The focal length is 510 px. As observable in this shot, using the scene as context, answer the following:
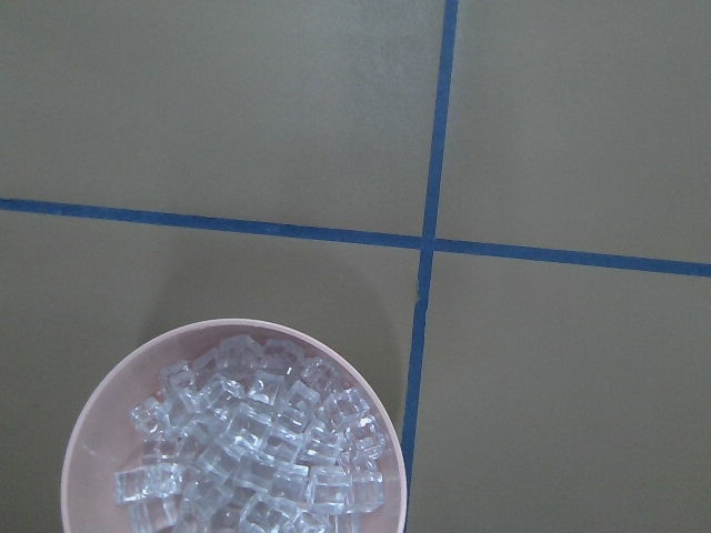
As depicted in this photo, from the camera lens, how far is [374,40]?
1.337ft

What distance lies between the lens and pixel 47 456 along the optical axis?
400mm

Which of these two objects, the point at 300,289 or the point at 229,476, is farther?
the point at 300,289

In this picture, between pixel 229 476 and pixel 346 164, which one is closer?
pixel 229 476

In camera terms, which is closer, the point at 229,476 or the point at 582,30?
the point at 229,476

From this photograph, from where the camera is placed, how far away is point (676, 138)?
0.398 metres

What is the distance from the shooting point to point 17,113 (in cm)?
41.2

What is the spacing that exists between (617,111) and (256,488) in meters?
0.384

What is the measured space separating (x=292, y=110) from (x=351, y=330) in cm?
18.0

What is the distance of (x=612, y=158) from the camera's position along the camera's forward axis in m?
0.399

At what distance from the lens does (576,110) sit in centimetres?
40.1

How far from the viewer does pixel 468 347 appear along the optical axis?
39.6 centimetres

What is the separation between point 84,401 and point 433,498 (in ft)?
0.922

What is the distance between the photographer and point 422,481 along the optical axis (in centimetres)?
39.2

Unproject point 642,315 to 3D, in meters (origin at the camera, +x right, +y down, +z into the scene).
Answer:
(0.219, 0.039, 0.394)

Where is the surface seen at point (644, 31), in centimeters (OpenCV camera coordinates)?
(22.6, -18.4, 40.2)

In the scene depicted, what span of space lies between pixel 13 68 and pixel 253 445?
1.173 feet

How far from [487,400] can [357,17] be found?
0.318 meters

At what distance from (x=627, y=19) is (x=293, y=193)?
0.972ft

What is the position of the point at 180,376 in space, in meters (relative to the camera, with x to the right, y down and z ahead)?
(-0.121, 0.077, 0.351)

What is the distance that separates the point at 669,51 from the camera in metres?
0.401
